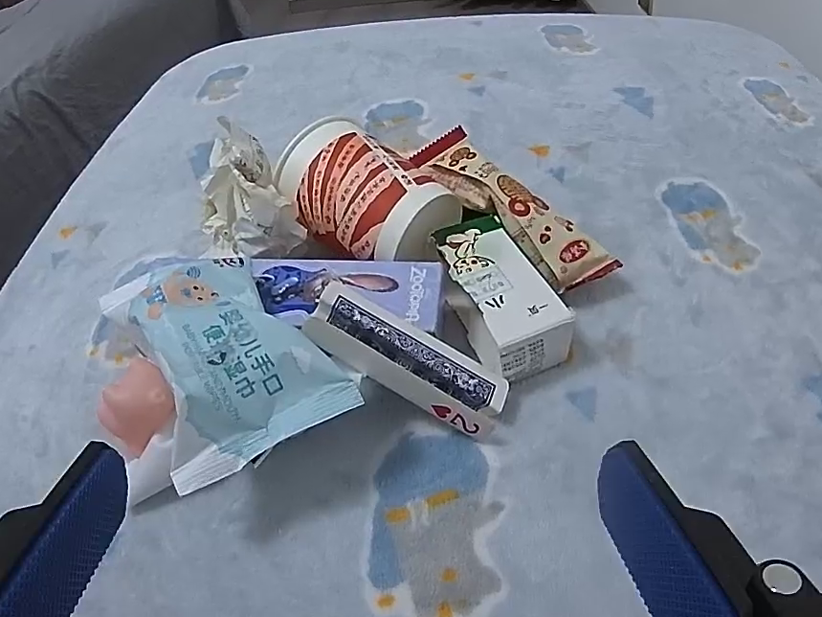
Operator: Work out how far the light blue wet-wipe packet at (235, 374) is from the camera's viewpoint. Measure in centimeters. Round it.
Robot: roughly 21 centimeters
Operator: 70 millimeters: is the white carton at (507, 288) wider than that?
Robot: no
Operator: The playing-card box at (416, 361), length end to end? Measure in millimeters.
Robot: roughly 86 millimeters
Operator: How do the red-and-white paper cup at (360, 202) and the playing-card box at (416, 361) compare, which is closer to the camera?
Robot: the playing-card box
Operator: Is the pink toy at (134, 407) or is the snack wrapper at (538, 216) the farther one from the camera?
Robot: the snack wrapper
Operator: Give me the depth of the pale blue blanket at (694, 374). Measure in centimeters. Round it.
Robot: roughly 24 centimeters
